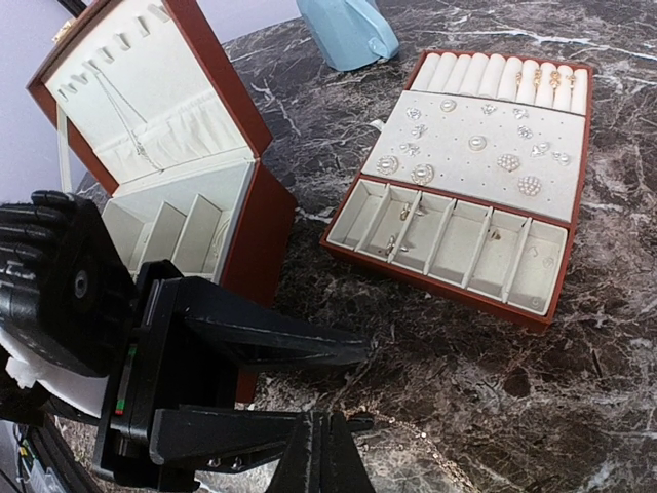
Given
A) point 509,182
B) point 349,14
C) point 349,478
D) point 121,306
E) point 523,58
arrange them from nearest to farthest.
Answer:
point 349,478, point 121,306, point 509,182, point 523,58, point 349,14

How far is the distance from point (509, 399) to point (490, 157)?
0.15 meters

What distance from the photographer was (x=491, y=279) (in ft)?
0.64

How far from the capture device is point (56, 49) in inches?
8.40

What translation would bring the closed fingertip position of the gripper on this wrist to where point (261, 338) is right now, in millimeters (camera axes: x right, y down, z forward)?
(-23, -17, 39)

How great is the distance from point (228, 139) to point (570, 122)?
0.853ft

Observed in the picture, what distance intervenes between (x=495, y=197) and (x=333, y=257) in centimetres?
12.2

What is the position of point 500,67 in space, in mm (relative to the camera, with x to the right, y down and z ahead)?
(150, -149, 239)

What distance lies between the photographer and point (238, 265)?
9.32 inches

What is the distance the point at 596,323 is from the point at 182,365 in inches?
8.55

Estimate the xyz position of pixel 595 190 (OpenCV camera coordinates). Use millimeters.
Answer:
(187, -38, 185)

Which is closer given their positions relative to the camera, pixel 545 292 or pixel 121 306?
pixel 121 306

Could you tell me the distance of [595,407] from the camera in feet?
0.45

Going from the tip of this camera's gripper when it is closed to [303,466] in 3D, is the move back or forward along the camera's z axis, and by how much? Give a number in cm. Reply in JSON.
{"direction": "back", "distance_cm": 2.8}

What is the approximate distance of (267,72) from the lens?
439 mm

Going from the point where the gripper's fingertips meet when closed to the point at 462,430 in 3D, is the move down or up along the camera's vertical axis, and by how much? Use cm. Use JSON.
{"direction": "down", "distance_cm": 5.1}

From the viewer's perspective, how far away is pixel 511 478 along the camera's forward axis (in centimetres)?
14.3

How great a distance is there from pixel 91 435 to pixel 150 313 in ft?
1.01

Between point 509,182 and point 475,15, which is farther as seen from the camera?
point 475,15

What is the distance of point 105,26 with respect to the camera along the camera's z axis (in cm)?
20.6

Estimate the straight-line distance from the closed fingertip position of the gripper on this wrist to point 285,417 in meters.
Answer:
0.02

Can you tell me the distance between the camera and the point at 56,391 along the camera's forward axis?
9.2 cm

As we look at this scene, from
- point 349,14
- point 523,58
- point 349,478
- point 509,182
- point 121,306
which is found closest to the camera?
point 349,478

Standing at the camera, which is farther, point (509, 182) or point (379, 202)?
point (379, 202)

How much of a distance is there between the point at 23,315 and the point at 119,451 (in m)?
0.08

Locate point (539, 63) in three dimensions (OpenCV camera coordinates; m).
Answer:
(0.182, -0.152, 0.225)

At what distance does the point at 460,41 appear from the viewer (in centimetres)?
30.3
